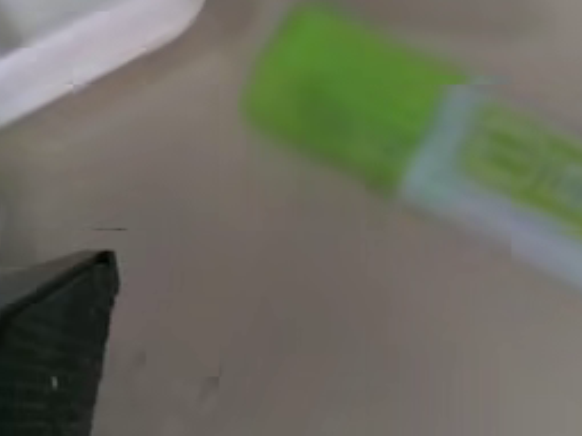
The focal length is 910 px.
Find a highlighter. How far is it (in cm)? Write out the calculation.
Position in the image: (514, 170)
Edge pixels: (492, 236), (544, 129)
Size in the image = √((544 - 492)² + (236 - 129)²) = 119 px
True size ≈ 2.1 cm
Distance = focal length · true size / size in the image = 910 · 2.1 / 119 = 16.1 cm
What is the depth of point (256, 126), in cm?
16.4
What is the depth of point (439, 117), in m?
0.158
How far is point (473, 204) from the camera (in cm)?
15.8
